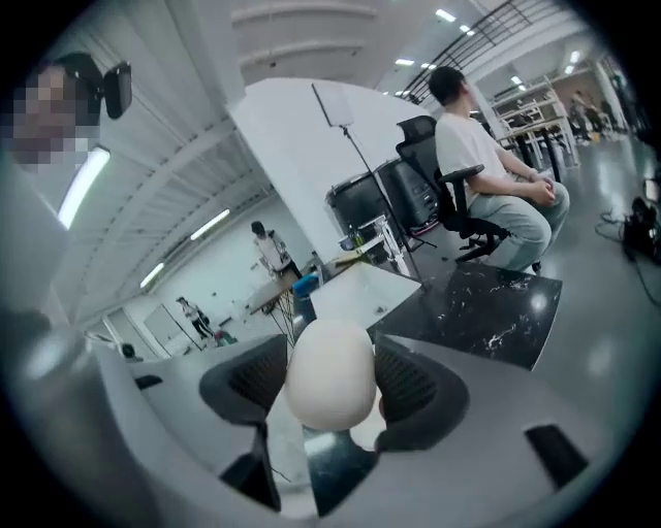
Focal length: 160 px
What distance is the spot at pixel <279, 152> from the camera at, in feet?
Roughly 3.9 feet.

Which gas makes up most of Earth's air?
Nitrogen

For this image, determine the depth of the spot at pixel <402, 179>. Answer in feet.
Roughly 5.5 feet.

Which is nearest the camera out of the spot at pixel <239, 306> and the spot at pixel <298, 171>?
The spot at pixel <298, 171>.

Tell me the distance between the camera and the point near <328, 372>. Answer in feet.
Roughly 0.2 feet.

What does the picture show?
A gripper holds a smooth, whitish rounded object in a large bright indoor space, with people and tables in the background.

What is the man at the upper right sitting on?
He is sitting on a black office chair.

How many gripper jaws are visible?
There are two gripper jaws.

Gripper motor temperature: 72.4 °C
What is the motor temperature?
The gripper motor temperature is 72.4 °C.

